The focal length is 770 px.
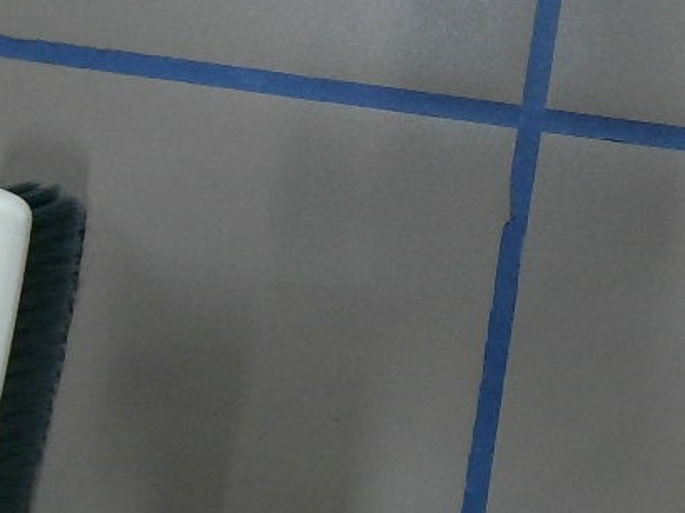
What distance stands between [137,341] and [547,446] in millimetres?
180

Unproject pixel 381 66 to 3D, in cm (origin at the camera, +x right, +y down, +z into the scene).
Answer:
(1.7, -8.2, 33.2)

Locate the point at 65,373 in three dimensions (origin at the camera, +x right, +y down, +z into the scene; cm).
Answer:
(-11.9, 5.1, 34.2)

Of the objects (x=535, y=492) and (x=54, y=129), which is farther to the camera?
(x=54, y=129)

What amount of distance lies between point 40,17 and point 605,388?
0.961 ft

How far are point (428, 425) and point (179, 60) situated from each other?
190 mm

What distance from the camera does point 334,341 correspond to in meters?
0.330

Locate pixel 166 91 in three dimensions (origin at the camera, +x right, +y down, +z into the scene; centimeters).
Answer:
(-7.7, -7.2, 34.2)

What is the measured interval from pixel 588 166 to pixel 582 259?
0.130ft

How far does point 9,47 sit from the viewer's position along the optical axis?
350 millimetres

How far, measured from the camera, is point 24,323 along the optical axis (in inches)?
13.37

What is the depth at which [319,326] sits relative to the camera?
0.331m

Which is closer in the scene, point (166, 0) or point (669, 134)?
point (669, 134)

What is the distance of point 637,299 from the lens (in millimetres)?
316

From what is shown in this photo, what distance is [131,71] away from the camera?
0.344 metres

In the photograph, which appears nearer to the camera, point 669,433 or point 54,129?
point 669,433

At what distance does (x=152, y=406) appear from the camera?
1.106ft

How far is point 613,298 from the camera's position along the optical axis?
1.042ft

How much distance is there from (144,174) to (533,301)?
0.578ft

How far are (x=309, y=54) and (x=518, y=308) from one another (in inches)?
5.56

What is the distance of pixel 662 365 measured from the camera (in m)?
0.314
